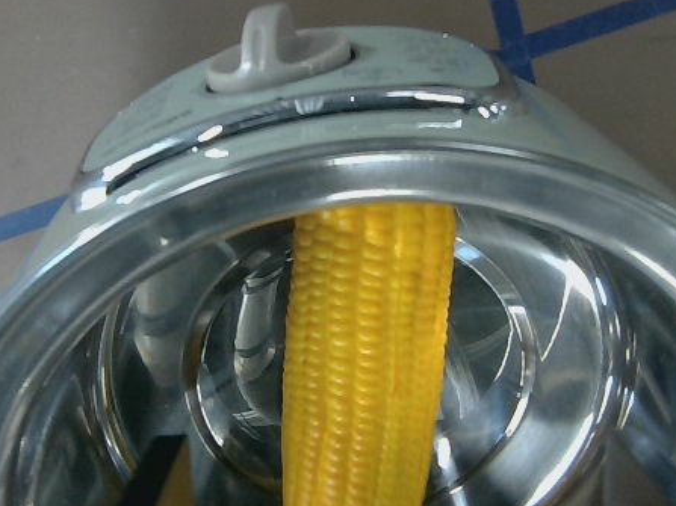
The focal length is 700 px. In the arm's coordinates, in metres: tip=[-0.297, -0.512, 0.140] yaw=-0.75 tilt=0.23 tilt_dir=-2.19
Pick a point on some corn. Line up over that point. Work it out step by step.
Corn: pixel (372, 263)
Spot straight below the gripper: (374, 340)
Error right in the picture ≈ -0.001 m
Error up in the picture ≈ 0.024 m
Picture right, in the arm's axes = (cos(yaw), sin(yaw)) = (cos(-0.75), sin(-0.75)) = (0.732, -0.682)
Picture up, in the arm's axes = (-sin(yaw), cos(yaw)) = (0.682, 0.732)
Move = error right × picture right + error up × picture up = -0.001 × (0.732, -0.682) + 0.024 × (0.682, 0.732) = (0.016, 0.018) m
Target = tip + move = (-0.297, -0.512) + (0.016, 0.018) = (-0.281, -0.494) m
Length of the move = √(0.016² + 0.018²) = 0.024 m
Lined up to begin with (within 0.02 m)? 0.024 ≥ 0.02, so no
